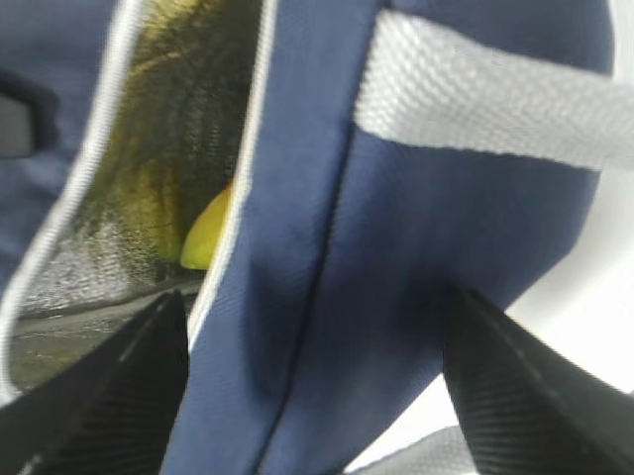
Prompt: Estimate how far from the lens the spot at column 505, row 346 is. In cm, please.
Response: The spot at column 505, row 346 sits about 8.9 cm away.

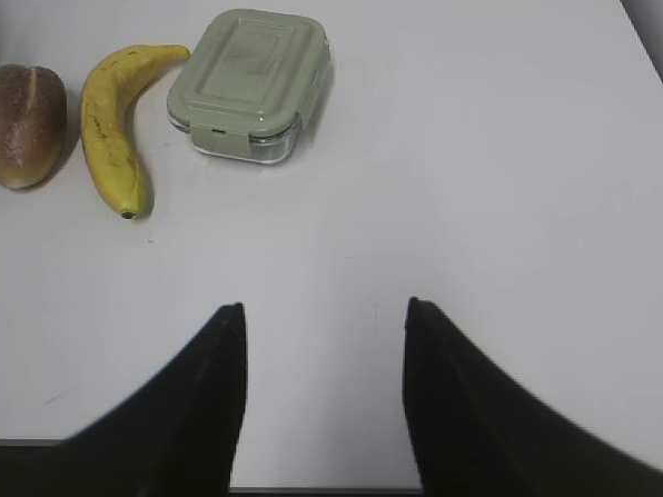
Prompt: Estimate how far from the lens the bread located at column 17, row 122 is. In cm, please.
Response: The bread located at column 17, row 122 sits about 40.4 cm away.

